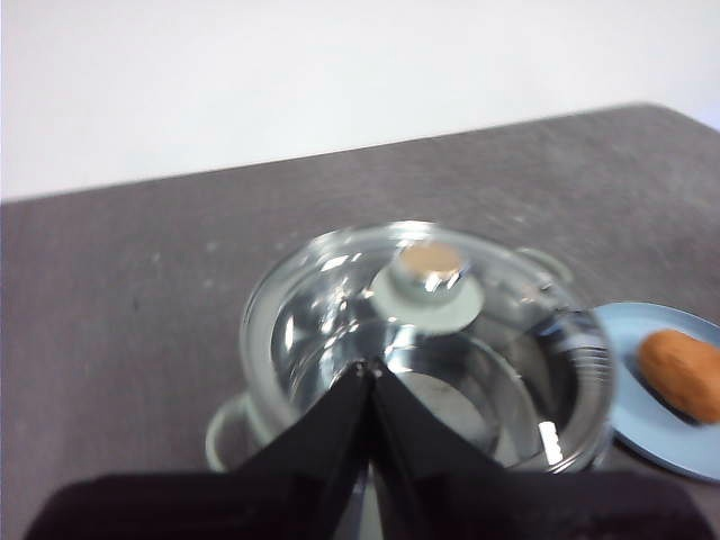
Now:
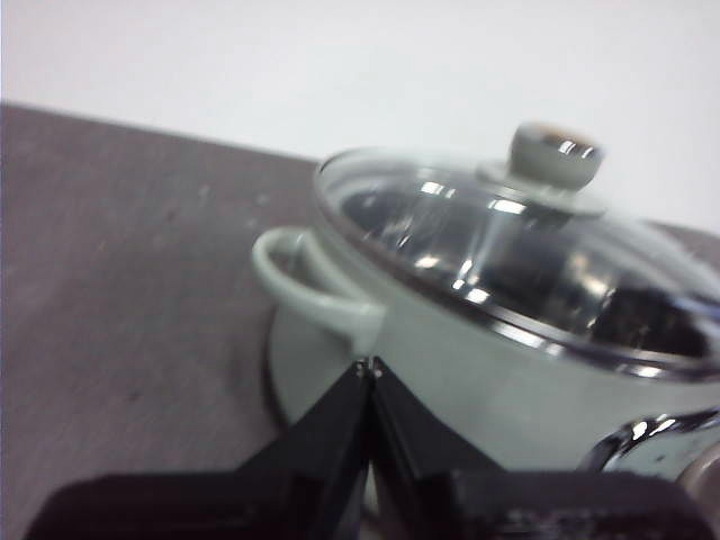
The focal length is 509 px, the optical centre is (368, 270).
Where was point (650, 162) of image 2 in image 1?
[575, 68]
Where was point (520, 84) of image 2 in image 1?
[428, 37]
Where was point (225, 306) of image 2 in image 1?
[207, 395]
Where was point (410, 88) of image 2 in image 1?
[320, 73]
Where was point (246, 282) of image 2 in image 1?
[220, 360]
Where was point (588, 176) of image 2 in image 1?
[457, 294]
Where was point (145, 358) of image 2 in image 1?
hidden
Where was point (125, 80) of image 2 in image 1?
[44, 154]
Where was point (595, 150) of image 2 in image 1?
[458, 273]
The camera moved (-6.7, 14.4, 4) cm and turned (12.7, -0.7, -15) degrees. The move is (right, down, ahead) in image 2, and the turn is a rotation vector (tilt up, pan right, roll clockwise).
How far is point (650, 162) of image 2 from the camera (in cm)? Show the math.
In image 1: (575, 68)
Lens distortion: small
Without the rotation = (575, 68) rotated by (-12.7, 0.7, 15) degrees = (601, 245)
Shift in y = 245 - 162 = 83 px
Pixels from centre = 245 - 270 = -25 px
Depth = (focal length · move down - pixels from centre · move ahead) / shift = (509 · 14.4 - (-25) · 4) / 83 = (7329.6 - (-100)) / 83 = 7429.6 / 83 = 89.5 cm
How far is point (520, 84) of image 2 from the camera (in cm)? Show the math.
In image 1: (428, 37)
Lens distortion: small
Without the rotation = (428, 37) rotated by (-12.7, 0.7, 15) degrees = (470, 183)
Shift in y = 183 - 84 = 99 px
Pixels from centre = 183 - 270 = -87 px
Depth = (focal length · move down - pixels from centre · move ahead) / shift = (509 · 14.4 - (-87) · 4) / 99 = (7329.6 - (-348)) / 99 = 7677.6 / 99 = 77.6 cm
